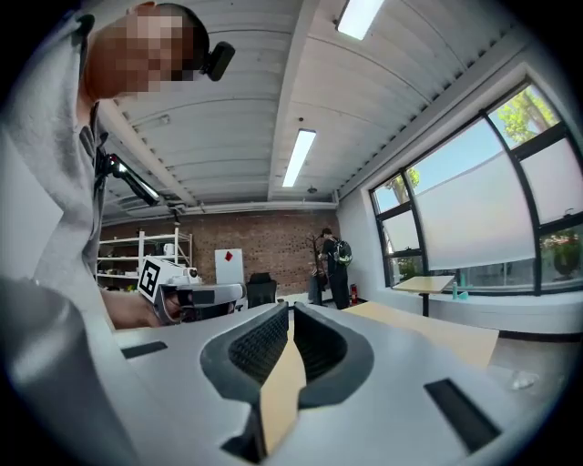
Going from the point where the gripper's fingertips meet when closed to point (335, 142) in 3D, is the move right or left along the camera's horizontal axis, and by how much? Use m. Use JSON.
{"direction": "right", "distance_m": 0.700}

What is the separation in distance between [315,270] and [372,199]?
210.0 cm

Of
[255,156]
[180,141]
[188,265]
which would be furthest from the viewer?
[188,265]

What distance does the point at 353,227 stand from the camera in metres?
3.13

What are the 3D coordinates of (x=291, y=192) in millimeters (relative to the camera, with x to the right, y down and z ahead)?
(24, -1074, 3338)

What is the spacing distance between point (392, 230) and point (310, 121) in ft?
8.15

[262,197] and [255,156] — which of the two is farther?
[262,197]

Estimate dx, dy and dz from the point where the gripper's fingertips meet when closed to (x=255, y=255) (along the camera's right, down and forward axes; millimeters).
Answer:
(-834, 416, 3086)

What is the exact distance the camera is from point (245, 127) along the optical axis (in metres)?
1.46

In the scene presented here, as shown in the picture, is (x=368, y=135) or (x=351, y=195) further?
(x=351, y=195)

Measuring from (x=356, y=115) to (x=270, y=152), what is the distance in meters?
1.36

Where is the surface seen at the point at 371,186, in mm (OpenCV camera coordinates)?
(1751, -1082, 2669)

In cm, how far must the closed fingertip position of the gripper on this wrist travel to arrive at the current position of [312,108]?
196.7

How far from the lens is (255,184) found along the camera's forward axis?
9.317 feet

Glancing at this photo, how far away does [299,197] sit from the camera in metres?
3.62

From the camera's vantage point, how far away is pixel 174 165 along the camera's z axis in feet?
5.82

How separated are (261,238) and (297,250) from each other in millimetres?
932

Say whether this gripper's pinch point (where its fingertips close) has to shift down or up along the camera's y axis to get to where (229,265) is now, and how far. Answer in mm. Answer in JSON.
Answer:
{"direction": "down", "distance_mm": 515}

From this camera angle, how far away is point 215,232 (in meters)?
3.09

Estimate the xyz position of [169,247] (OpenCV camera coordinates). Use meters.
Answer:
(-2.487, 0.237, 2.294)

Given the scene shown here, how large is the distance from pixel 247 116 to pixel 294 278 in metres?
3.23

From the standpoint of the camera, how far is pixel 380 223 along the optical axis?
267.5 cm

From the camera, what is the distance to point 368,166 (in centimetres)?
234.4

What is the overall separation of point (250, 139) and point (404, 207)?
9.157ft

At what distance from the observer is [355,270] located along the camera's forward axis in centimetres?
313.6

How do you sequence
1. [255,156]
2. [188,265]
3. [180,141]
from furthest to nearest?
1. [188,265]
2. [255,156]
3. [180,141]
